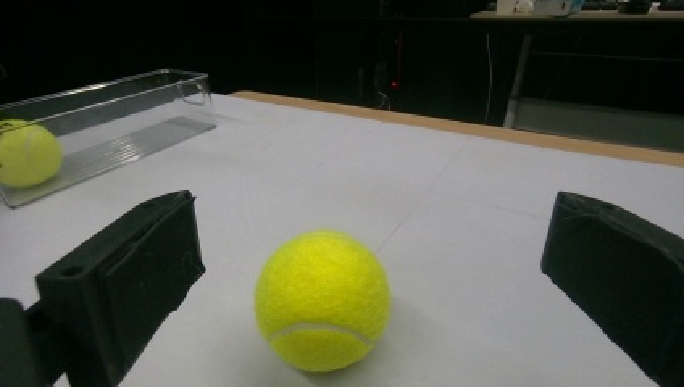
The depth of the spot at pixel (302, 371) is 17.6cm.
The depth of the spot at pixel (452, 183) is 33.5cm.
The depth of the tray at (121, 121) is 38.3cm.
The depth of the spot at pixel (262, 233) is 27.9cm.
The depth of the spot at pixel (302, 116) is 52.1cm.
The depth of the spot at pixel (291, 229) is 28.1cm.
